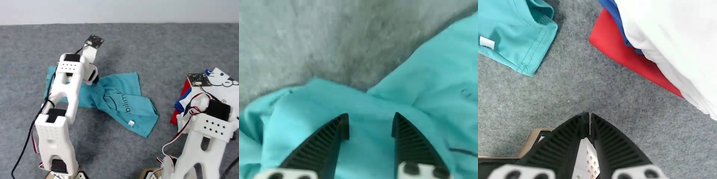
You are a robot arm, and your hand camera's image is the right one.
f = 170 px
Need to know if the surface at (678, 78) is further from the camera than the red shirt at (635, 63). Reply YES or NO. NO
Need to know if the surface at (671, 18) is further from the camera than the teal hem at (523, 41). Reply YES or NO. NO
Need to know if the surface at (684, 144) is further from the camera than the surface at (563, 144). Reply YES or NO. YES
